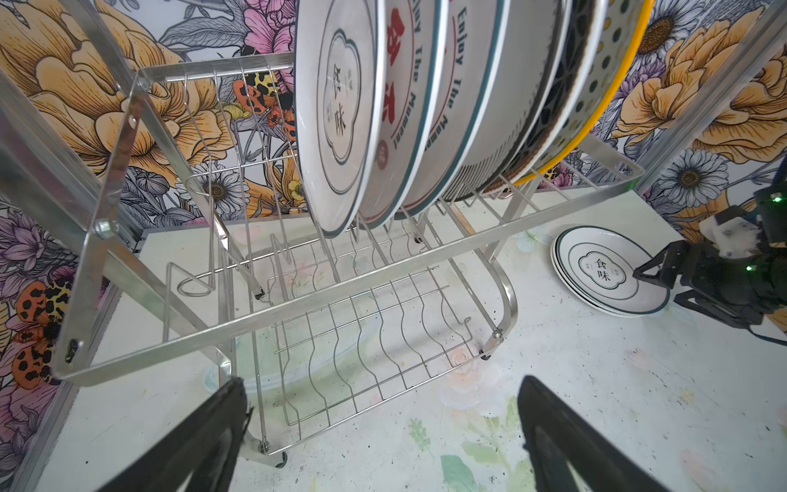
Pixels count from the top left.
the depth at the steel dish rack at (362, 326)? 0.448 m
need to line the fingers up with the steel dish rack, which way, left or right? Left
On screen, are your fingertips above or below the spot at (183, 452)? Above
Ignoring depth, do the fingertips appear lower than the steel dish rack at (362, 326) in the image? Yes
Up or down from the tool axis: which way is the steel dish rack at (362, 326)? Down
